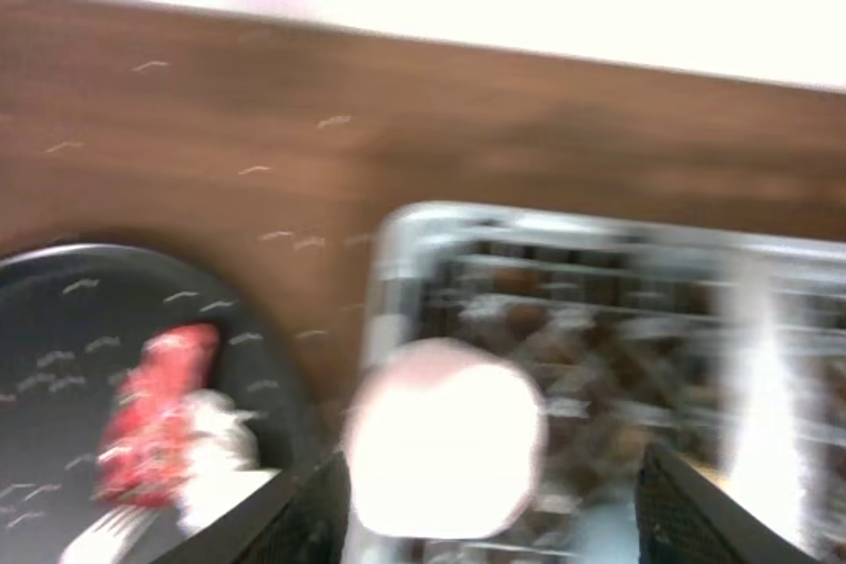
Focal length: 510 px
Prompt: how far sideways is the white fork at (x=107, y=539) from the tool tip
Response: 27.1 centimetres to the left

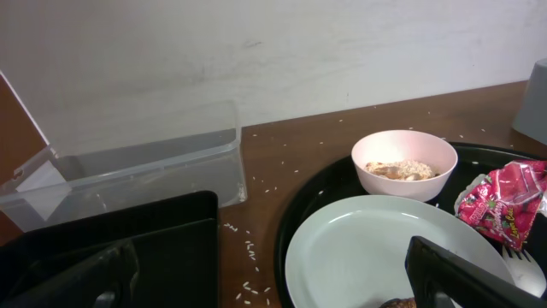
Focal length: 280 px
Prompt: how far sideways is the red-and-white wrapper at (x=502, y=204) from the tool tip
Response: 23.9 centimetres to the right

